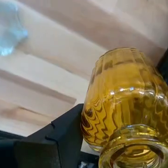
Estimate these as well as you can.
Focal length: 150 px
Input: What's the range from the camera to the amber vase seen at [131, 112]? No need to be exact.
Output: around 7 centimetres
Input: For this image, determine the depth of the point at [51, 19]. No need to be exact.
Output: around 20 centimetres
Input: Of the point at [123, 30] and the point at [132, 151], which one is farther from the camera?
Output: the point at [123, 30]
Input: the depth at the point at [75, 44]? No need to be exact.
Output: around 21 centimetres
